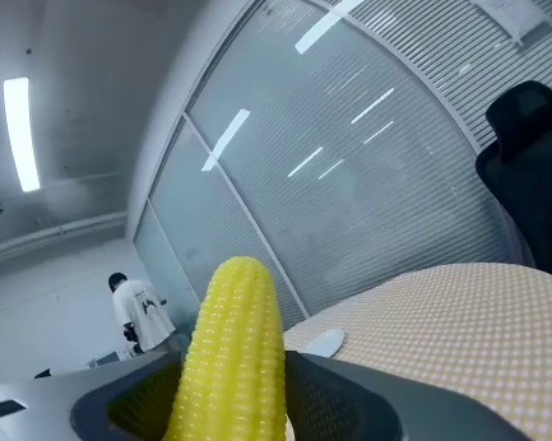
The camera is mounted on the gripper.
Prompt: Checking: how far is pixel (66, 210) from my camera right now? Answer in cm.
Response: 184.3 cm

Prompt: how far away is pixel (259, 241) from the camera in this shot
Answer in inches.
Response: 46.7 in

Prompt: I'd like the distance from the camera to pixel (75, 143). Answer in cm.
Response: 164.3 cm

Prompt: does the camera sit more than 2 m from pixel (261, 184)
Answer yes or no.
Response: No

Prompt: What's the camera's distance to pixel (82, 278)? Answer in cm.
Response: 173.3 cm

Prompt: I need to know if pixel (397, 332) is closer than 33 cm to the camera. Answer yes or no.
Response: No

